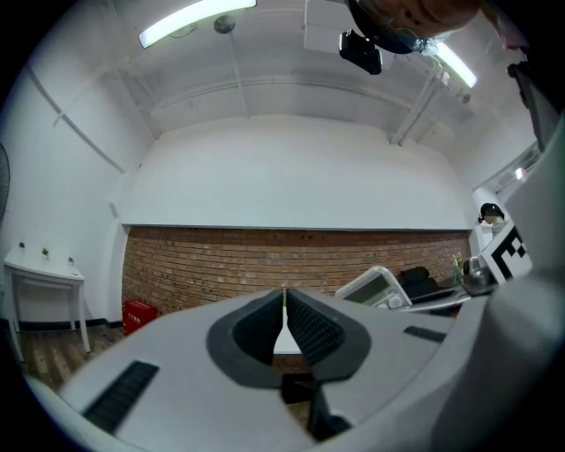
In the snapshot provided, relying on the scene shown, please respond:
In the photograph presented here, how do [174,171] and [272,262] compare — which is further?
[174,171]

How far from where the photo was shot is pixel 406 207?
1.140 metres

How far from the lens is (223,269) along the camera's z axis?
1086 mm

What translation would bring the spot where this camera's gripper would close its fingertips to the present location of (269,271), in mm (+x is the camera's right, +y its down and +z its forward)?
(-122, 339, 976)

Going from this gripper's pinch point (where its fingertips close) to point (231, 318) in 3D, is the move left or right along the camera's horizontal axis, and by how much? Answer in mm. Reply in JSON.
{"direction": "left", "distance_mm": 36}

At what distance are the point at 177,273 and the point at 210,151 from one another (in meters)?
1.392

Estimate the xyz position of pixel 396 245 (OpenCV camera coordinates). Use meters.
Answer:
(1.191, 0.217, 1.139)

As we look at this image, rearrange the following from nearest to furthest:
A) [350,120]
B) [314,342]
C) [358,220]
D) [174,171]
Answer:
[314,342] < [358,220] < [174,171] < [350,120]

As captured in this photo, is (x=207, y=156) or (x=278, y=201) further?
(x=207, y=156)

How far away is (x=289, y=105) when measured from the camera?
4.686ft

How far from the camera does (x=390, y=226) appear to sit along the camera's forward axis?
3.508 feet

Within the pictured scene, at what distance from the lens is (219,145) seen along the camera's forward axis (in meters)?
1.375

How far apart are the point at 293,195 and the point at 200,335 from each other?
3.793 ft

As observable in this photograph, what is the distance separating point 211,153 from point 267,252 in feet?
4.264

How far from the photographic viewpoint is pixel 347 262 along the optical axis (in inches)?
43.32

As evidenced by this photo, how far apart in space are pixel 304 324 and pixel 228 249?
119.0 cm

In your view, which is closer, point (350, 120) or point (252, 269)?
point (252, 269)

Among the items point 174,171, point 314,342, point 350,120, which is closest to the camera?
point 314,342

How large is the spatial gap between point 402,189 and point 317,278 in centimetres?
139.7

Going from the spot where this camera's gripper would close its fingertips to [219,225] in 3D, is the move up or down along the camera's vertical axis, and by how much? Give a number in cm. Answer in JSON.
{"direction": "up", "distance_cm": 5.0}

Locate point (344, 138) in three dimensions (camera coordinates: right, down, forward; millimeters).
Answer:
(779, -1104, 1421)

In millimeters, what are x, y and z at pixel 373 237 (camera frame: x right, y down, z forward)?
(901, 118, 1171)

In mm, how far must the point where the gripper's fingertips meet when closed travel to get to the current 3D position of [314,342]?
49

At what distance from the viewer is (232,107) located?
1.415 m

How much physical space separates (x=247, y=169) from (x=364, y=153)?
1.371 meters

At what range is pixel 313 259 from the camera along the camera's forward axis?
3.654ft

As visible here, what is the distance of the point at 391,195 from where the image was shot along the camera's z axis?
117.5 centimetres
